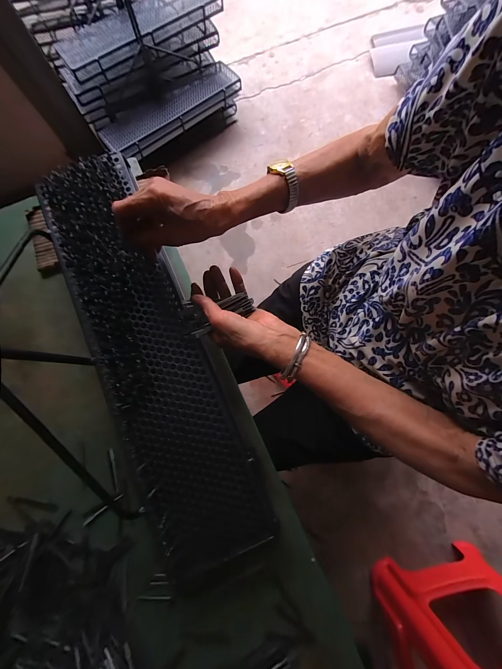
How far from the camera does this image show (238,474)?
32.9cm

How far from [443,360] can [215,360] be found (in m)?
0.294

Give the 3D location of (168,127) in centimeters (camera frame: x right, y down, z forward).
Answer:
(-33.6, -83.9, 104.2)

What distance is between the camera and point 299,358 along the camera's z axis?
10.93 inches

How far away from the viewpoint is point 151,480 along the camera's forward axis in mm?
322

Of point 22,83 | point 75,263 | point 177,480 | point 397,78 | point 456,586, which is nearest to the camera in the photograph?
point 177,480

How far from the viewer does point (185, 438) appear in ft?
1.098

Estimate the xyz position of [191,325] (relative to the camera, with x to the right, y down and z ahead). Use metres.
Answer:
(-0.081, -0.012, 0.352)

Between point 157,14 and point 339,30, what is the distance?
0.959m

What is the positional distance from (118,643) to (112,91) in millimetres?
1590

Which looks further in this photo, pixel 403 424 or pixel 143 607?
pixel 143 607

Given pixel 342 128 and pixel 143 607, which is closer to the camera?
pixel 143 607

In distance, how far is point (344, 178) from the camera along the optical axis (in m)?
0.353

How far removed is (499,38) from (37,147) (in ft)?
4.760

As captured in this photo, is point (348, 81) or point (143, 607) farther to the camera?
point (348, 81)

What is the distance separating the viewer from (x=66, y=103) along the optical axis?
97.8cm

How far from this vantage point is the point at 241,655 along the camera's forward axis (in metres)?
0.340

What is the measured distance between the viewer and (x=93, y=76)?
0.945 metres

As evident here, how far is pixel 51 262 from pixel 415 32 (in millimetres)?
2034

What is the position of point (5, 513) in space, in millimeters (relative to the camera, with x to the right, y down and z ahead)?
(-355, 259, 372)

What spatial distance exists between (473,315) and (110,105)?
149.9 cm

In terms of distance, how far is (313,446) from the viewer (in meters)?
0.491

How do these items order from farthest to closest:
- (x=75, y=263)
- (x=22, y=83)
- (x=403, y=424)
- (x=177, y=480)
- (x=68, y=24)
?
(x=68, y=24) > (x=22, y=83) > (x=75, y=263) > (x=177, y=480) > (x=403, y=424)
